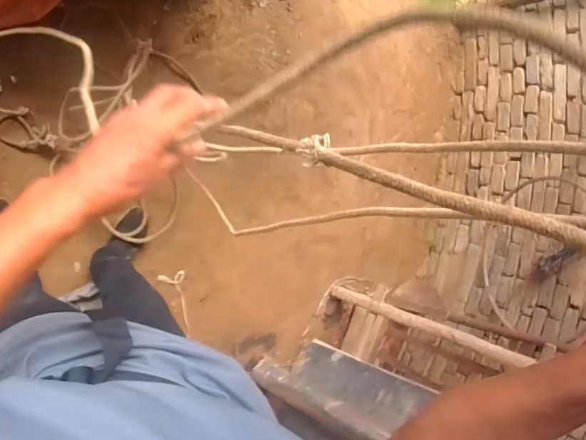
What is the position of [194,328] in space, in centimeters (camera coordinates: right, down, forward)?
(-33.9, 38.8, 150.2)

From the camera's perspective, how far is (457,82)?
6.265ft

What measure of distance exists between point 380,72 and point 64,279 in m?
1.432

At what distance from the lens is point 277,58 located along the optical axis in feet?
4.690

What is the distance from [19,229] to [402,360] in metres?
1.976

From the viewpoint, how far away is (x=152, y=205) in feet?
4.376

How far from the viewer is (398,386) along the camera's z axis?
151.8cm

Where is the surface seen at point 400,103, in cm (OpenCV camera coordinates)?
(48.8, -48.7, 181.8)

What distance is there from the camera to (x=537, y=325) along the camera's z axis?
4.883ft

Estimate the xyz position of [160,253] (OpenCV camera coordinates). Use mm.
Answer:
(-425, 109, 1365)

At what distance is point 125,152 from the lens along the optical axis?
0.342m

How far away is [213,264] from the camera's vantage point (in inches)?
58.48

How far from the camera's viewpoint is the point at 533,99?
5.219ft

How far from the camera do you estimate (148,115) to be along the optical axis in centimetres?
36.2
